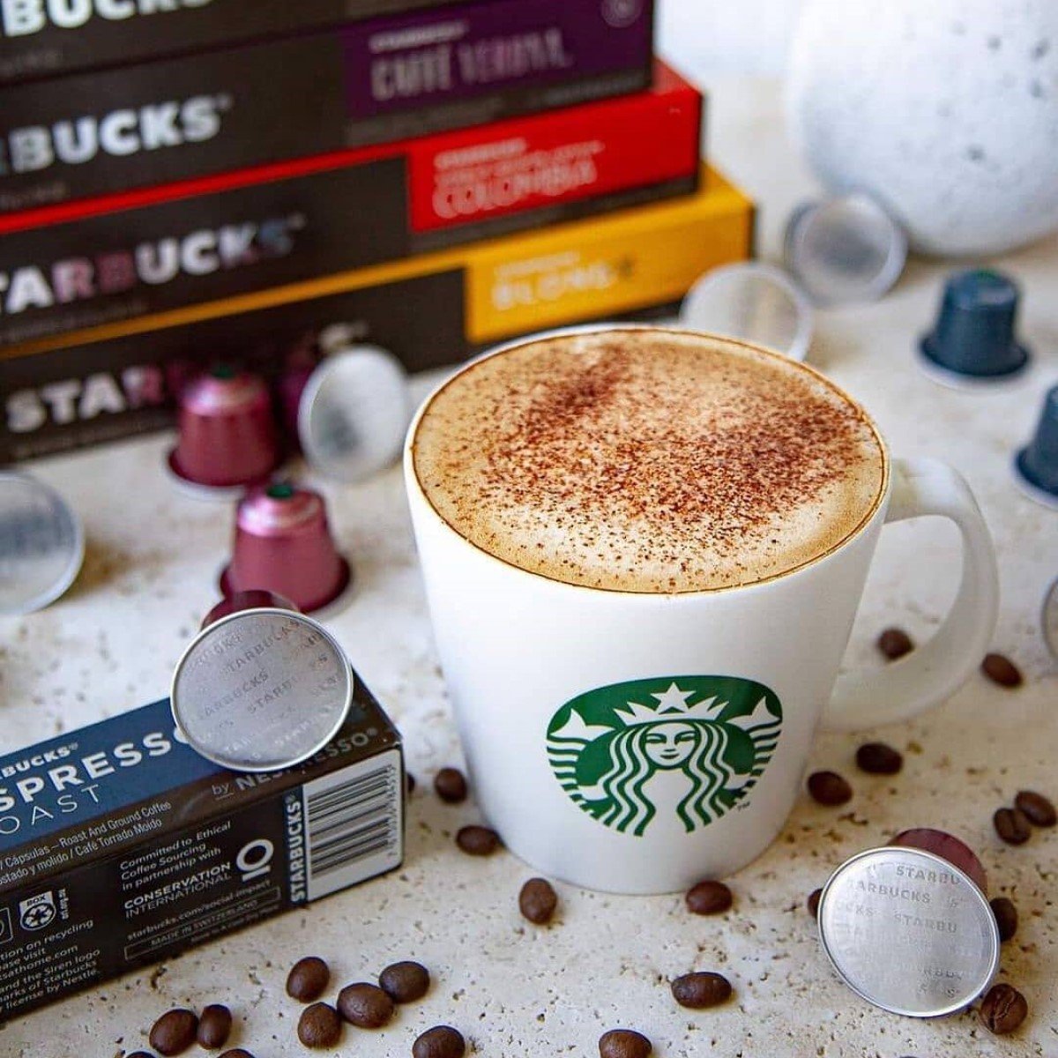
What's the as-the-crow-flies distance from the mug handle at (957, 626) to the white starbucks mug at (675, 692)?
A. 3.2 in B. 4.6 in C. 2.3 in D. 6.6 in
A
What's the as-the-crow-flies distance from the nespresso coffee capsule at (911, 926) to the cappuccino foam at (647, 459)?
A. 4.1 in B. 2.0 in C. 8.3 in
A
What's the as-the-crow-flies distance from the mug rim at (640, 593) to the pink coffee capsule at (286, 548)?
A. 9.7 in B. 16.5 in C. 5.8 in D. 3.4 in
C
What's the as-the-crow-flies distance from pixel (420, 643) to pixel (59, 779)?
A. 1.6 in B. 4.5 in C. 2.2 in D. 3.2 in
B
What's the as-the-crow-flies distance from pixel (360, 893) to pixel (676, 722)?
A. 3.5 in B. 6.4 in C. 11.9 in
A
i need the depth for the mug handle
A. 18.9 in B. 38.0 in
A
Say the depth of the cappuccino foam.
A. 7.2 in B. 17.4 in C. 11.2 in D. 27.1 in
B
